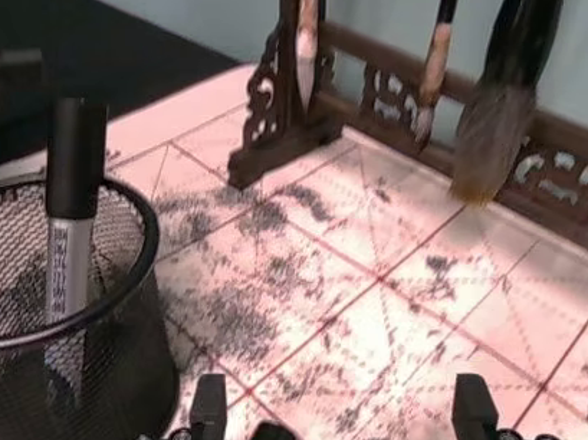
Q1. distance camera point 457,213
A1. Maybe 36.8 cm.

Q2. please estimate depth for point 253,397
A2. It's roughly 26.4 cm from the lens.

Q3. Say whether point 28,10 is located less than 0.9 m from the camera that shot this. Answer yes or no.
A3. Yes.

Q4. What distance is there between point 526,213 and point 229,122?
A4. About 24.6 cm apart.

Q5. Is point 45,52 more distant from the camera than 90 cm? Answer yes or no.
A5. No.

